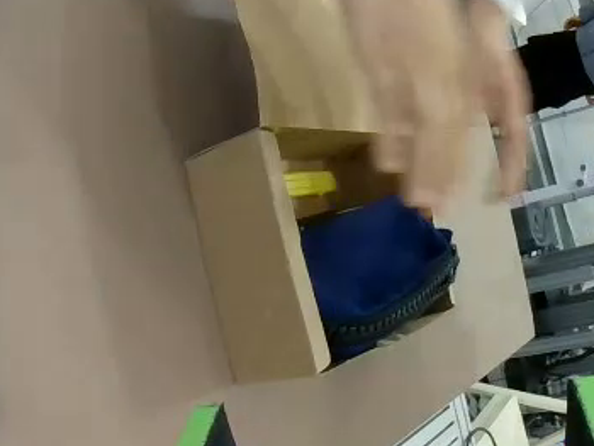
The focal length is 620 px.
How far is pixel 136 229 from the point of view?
0.438 metres

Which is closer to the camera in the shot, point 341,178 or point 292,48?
point 292,48

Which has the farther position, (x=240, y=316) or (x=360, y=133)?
(x=360, y=133)

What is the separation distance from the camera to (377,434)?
1.969 feet

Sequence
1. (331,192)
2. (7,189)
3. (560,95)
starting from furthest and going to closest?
(560,95) > (331,192) > (7,189)

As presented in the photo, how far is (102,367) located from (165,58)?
9.87 inches

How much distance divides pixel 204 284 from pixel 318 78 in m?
0.192

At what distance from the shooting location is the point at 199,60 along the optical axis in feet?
1.707

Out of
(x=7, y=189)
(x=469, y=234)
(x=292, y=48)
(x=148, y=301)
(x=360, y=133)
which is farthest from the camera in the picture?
(x=469, y=234)

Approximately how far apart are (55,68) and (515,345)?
79.8 centimetres

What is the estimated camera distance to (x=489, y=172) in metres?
0.997

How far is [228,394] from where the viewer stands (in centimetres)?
46.8

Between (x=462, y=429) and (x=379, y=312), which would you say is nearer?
(x=379, y=312)

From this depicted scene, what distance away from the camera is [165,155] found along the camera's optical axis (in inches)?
18.58

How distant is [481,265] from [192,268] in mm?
545

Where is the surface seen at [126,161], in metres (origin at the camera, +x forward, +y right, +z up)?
(0.443, -0.127, 0.045)

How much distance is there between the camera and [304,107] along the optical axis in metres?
0.480

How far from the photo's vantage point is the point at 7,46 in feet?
1.236

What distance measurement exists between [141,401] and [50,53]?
0.818 feet

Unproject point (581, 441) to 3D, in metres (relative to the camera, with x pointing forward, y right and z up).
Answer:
(0.117, 0.060, -0.048)

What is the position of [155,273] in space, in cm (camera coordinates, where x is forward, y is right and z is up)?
(44.2, -10.4, -3.7)

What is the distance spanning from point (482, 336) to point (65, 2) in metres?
0.691

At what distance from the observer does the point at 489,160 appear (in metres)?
1.009
